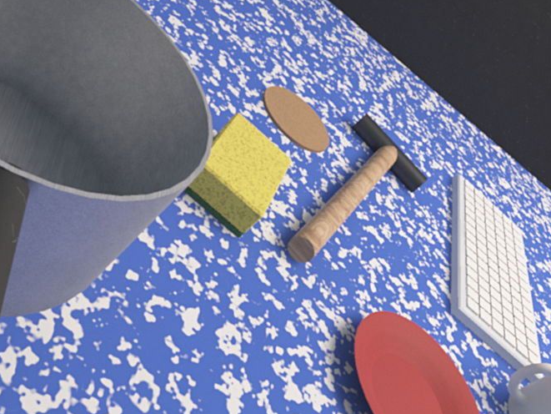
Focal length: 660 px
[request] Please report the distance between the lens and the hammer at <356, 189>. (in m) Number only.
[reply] 0.681
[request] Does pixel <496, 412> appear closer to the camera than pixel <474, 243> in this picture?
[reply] Yes.
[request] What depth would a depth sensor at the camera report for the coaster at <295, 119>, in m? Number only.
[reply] 0.737
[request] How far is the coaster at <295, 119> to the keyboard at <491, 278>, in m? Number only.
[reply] 0.298
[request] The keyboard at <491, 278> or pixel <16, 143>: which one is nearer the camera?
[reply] pixel <16, 143>
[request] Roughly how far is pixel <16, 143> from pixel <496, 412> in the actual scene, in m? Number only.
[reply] 0.499
